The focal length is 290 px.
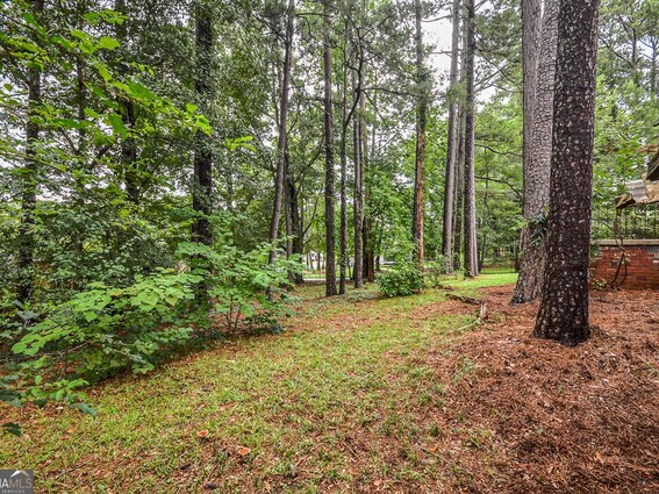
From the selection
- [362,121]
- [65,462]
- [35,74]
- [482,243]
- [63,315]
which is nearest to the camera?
[65,462]

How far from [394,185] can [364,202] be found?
13.9 ft

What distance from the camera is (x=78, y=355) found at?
3.12 m

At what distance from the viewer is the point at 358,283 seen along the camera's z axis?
36.7ft

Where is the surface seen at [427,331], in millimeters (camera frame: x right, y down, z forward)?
(1447, 1254, 4227)

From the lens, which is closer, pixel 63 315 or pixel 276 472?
pixel 276 472

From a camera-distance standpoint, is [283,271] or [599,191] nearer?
[283,271]

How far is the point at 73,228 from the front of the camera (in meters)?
3.62

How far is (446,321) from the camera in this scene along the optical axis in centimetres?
465

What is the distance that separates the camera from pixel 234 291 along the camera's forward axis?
4.20 metres

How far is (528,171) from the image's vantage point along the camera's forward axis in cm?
514

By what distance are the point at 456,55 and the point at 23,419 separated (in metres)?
14.3

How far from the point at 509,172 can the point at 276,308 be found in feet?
53.1

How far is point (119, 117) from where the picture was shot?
1.37 metres

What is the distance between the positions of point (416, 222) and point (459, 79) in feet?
17.0

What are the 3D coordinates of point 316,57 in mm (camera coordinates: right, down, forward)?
(-482, -7359, 11162)

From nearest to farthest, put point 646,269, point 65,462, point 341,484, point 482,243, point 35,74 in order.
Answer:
1. point 341,484
2. point 65,462
3. point 35,74
4. point 646,269
5. point 482,243

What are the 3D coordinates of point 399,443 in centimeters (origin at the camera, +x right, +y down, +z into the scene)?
(51, 143, 209)

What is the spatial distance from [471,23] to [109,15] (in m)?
11.6

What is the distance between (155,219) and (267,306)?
6.78ft

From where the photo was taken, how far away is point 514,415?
2.16 m

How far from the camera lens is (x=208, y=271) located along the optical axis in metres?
4.43
